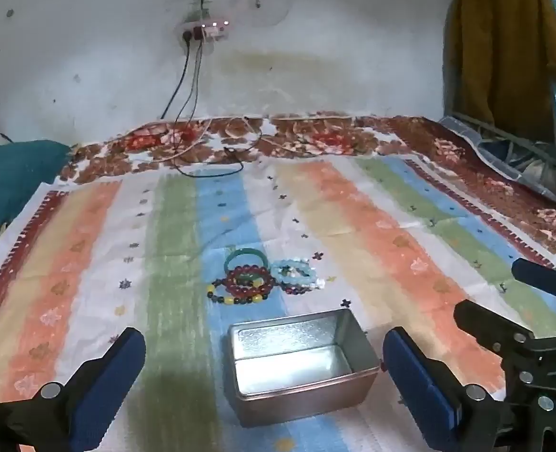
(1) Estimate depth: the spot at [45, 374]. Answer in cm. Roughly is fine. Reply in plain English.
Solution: Roughly 25 cm.
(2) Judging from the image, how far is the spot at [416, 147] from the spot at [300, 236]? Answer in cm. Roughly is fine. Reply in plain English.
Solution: Around 82 cm.
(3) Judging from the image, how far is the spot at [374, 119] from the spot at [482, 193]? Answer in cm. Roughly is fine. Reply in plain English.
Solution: About 57 cm apart.
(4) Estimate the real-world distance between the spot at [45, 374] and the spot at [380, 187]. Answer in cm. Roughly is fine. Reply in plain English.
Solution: Best guess: 84 cm.
